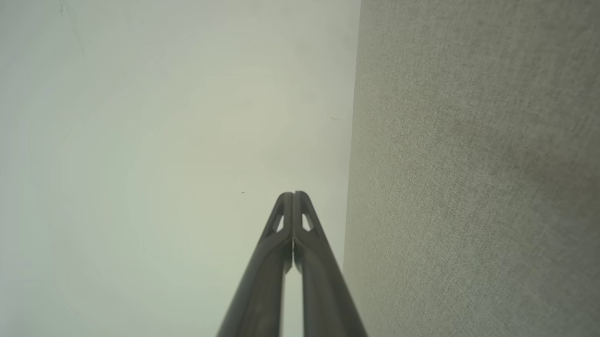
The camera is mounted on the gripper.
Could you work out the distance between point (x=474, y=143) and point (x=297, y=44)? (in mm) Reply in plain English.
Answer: approx 388 mm
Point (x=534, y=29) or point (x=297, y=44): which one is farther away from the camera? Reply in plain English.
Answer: Farther: point (x=297, y=44)
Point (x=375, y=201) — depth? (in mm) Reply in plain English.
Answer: 315 mm.
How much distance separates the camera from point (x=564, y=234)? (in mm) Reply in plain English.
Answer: Roughly 100 mm from the viewpoint.
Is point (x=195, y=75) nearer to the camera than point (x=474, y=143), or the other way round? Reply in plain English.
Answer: Should be point (x=474, y=143).
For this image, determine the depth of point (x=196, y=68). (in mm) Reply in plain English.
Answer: Estimated at 449 mm.
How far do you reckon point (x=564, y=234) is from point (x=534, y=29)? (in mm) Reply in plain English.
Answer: That's roughly 94 mm.
